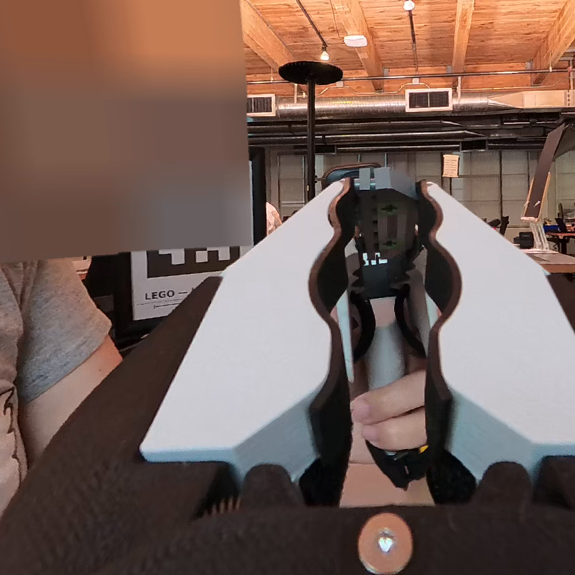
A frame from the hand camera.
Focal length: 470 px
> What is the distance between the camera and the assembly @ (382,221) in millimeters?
The camera is 151mm from the assembly @ (382,221).
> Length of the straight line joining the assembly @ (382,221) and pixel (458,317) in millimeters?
About 76mm.
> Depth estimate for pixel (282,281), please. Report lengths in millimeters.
I'd say 96mm.
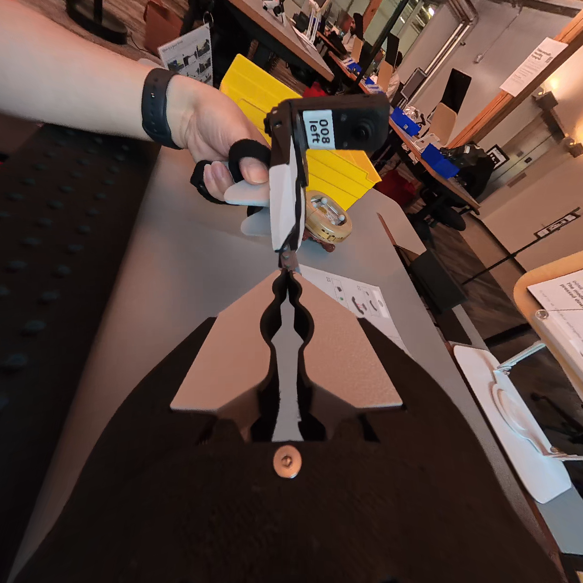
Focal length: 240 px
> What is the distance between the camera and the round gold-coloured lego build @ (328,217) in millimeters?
The camera is 386mm from the round gold-coloured lego build @ (328,217).
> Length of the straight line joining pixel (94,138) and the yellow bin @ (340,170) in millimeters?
About 347mm.
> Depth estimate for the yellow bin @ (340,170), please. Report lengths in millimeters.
I'd say 434mm.
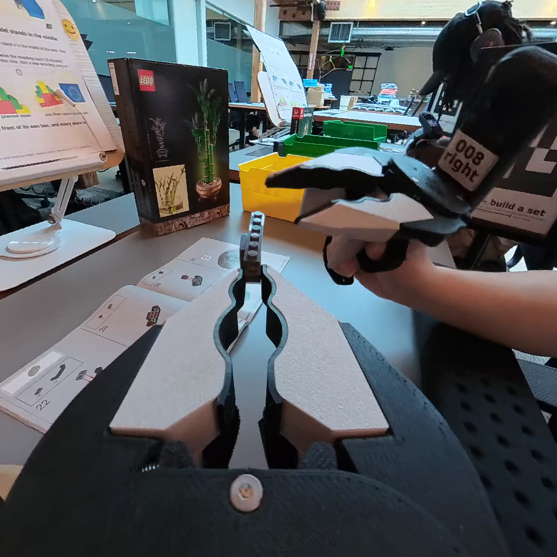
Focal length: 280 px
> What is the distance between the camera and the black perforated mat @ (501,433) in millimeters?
The camera is 240mm from the black perforated mat @ (501,433).
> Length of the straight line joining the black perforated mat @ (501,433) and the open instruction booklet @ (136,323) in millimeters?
About 363mm.
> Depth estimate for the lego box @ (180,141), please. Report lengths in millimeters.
I'd say 494mm.
